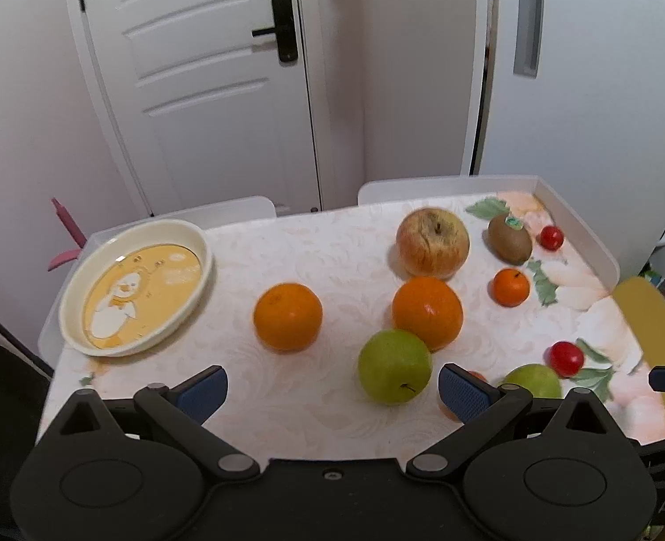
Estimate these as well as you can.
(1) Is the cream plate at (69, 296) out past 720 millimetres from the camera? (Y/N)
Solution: N
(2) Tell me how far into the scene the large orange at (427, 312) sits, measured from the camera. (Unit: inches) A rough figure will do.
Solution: Roughly 10 inches from the viewpoint.
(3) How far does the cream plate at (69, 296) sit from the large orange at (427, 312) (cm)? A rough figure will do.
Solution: Around 39 centimetres.
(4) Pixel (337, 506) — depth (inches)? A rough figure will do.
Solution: Around 2 inches.
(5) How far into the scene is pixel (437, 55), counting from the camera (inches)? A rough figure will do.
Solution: Looks like 17 inches.
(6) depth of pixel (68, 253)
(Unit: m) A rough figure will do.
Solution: Maybe 0.49 metres.
